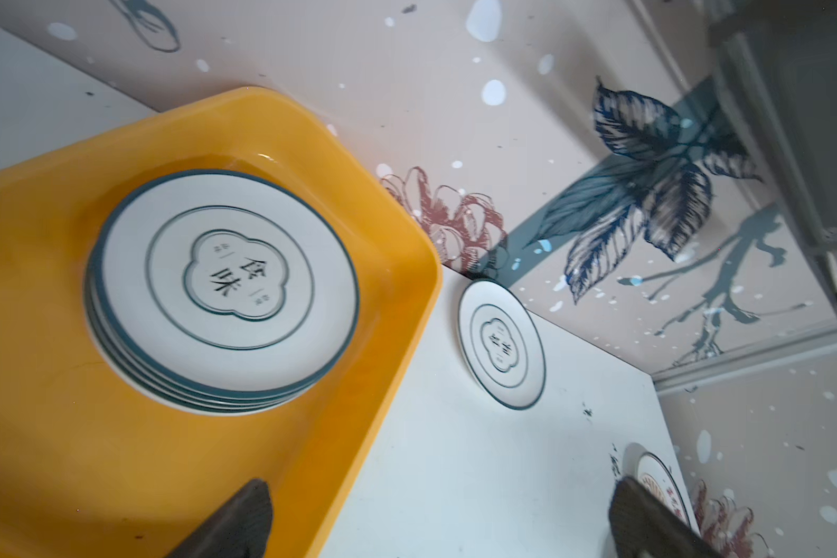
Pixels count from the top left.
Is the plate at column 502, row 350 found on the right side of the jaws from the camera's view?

yes

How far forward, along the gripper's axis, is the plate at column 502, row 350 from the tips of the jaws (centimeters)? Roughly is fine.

approx. 36 cm

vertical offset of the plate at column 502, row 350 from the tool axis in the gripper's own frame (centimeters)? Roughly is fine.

22 cm down

